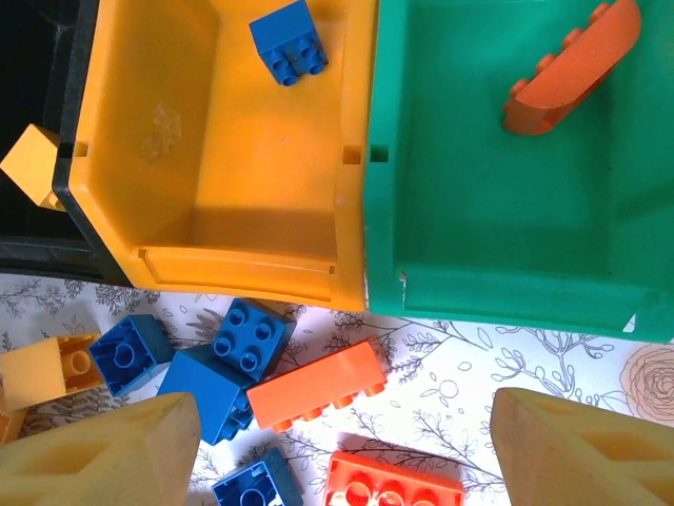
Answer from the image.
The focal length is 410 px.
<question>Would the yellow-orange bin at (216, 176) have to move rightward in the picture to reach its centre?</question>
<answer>yes</answer>
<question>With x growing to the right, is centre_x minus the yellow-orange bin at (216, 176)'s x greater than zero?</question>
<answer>yes</answer>
